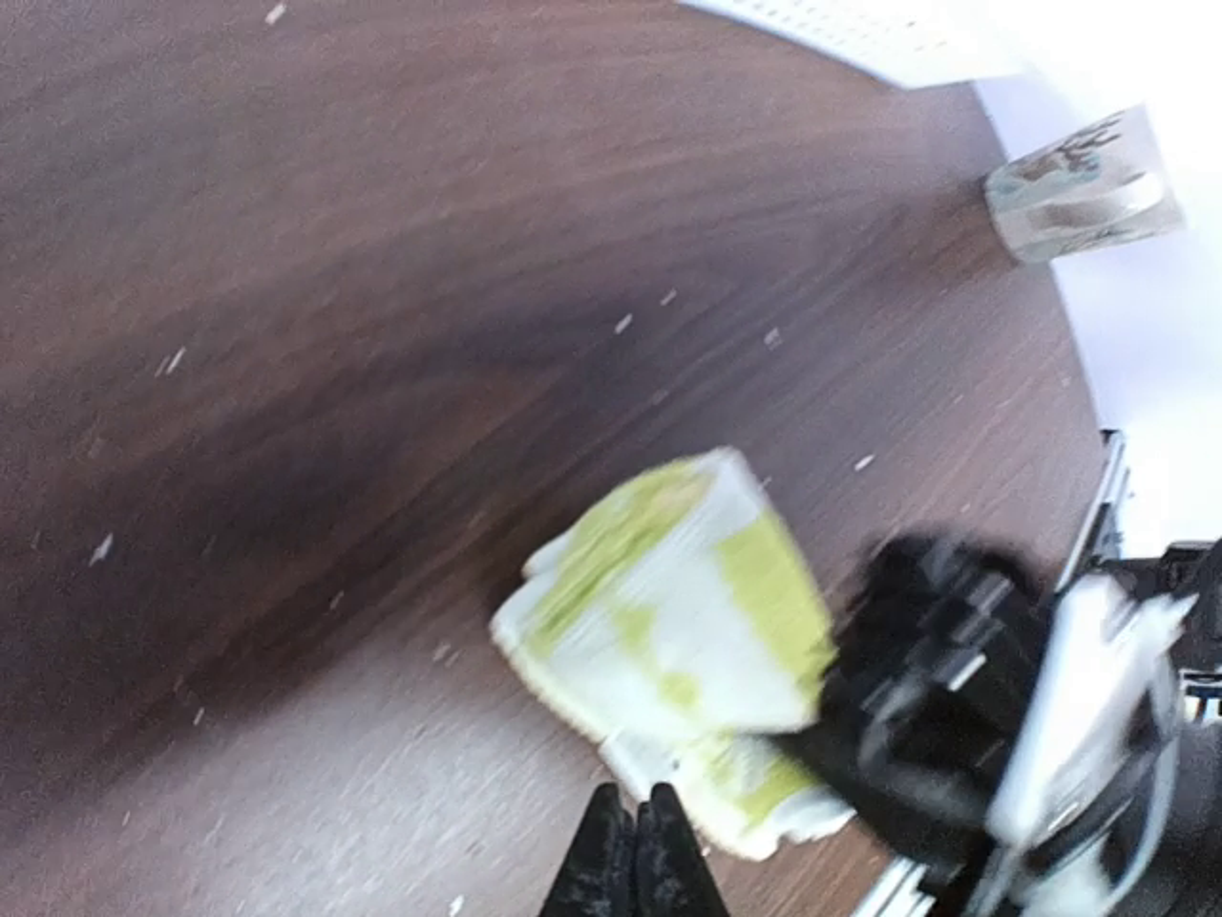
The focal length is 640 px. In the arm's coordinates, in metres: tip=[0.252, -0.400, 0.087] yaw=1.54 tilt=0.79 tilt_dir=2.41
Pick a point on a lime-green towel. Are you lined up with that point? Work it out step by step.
Lime-green towel: at (669, 625)
Spot straight below the gripper: (468, 715)
Error right in the image ~ 0.029 m
Error up in the image ~ 0.027 m
Image right, in the arm's axes = (cos(yaw), sin(yaw)) = (cos(1.54), sin(1.54)) = (0.031, 1.000)
Image up, in the arm's axes = (-sin(yaw), cos(yaw)) = (-1.000, 0.031)
Move = error right * image right + error up * image up = 0.029 * (0.031, 1.000) + 0.027 * (-1.000, 0.031) = (-0.026, 0.030) m
Target = tip + move = (0.252, -0.400) + (-0.026, 0.030) = (0.226, -0.370) m
Length of the move = sqrt((-0.026)**2 + 0.030**2) = 0.040 m
Lined up (within 0.02 m)? 0.040 >= 0.02, so no
